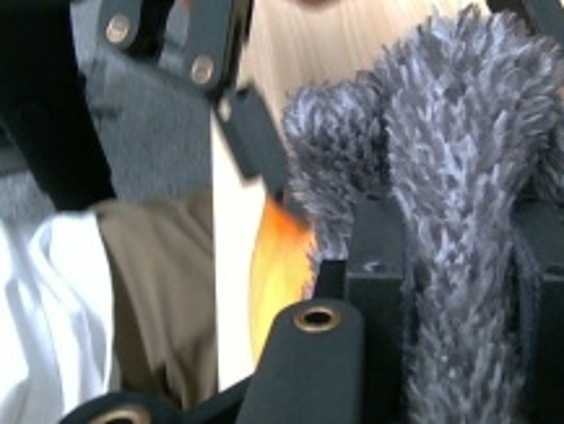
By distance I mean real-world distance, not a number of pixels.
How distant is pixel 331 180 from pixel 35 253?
320 mm

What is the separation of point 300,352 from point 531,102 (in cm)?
4.8

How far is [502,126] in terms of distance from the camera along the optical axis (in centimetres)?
7.5

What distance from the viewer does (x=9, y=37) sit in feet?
1.367

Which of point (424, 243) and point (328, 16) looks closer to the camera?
point (424, 243)

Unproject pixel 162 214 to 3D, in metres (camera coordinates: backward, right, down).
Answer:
(-0.396, -0.076, 0.001)

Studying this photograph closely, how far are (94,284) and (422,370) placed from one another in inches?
12.08

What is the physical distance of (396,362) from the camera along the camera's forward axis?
71mm

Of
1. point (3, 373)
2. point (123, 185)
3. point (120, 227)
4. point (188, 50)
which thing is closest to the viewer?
point (188, 50)

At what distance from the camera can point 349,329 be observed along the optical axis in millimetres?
64

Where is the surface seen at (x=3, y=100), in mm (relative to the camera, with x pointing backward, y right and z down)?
(-469, -206, -85)

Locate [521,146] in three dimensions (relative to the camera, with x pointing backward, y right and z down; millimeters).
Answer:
(-76, 34, -9)

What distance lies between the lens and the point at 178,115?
55.16 inches

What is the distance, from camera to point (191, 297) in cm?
35.8

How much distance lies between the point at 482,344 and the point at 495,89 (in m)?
0.035

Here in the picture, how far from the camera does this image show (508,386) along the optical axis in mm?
67

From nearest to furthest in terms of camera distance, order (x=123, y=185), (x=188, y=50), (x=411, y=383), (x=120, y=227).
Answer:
1. (x=411, y=383)
2. (x=188, y=50)
3. (x=120, y=227)
4. (x=123, y=185)

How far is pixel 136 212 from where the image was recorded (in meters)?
0.400

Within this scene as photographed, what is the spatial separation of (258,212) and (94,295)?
0.446ft

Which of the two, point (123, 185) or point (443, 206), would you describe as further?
point (123, 185)

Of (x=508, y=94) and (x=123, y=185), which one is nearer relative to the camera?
(x=508, y=94)

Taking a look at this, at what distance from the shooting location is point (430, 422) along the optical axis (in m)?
0.069

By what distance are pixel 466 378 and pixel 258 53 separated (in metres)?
0.286
